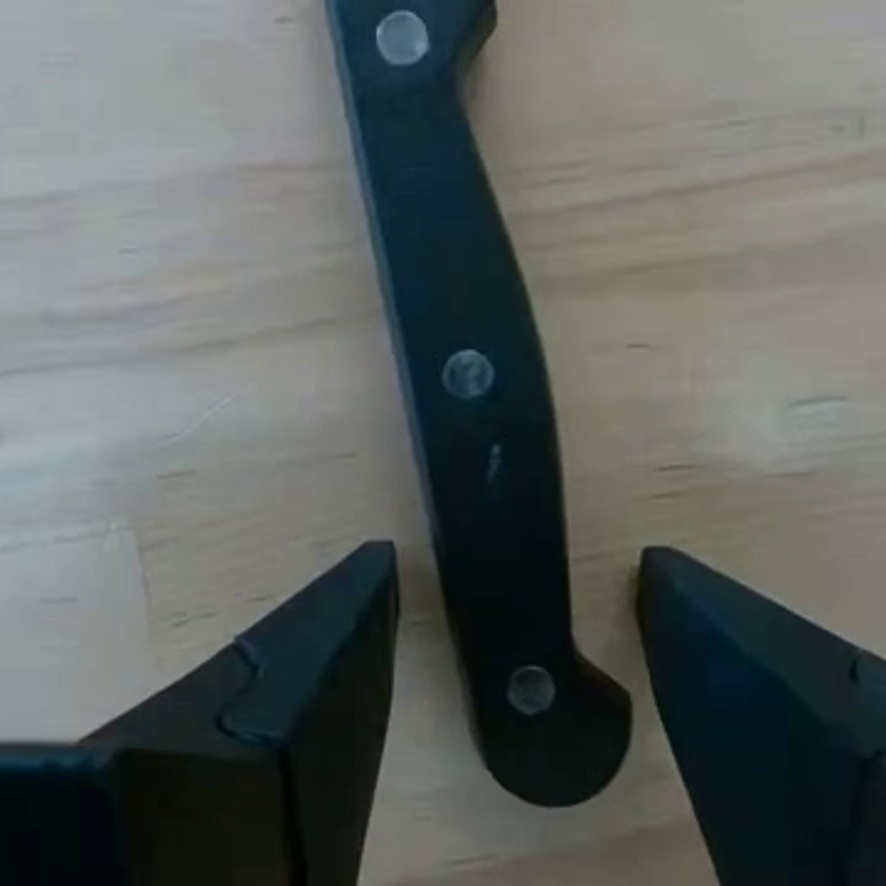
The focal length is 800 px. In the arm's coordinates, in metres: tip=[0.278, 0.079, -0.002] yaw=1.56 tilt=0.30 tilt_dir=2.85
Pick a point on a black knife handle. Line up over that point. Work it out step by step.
Black knife handle: at (471, 422)
Where the gripper would land: (511, 588)
Error right in the image ~ -0.008 m
Error up in the image ~ 0.023 m
Image right, in the arm's axes = (cos(yaw), sin(yaw)) = (cos(1.56), sin(1.56)) = (0.011, 1.000)
Image up, in the arm's axes = (-sin(yaw), cos(yaw)) = (-1.000, 0.011)
Move = error right * image right + error up * image up = -0.008 * (0.011, 1.000) + 0.023 * (-1.000, 0.011) = (-0.023, -0.008) m
Target = tip + move = (0.278, 0.079) + (-0.023, -0.008) = (0.255, 0.071) m
Length of the move = sqrt((-0.023)**2 + (-0.008)**2) = 0.024 m
Lined up before the move (within 0.02 m)? 0.024 >= 0.02, so no
